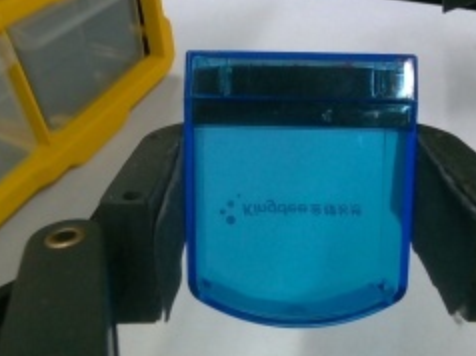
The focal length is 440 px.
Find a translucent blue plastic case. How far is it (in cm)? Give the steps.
Location: (299, 119)
Endpoints: (297, 325), (301, 53)
Span in the image = sqrt((301 - 297)^2 + (325 - 53)^2) = 272 px
Actual span ≈ 5.4 cm
Depth = focal length * actual span / span in the image = 440 * 5.4 / 272 = 8.7 cm
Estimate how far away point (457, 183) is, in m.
0.076
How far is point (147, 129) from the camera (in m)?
0.327
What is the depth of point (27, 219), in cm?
26.3
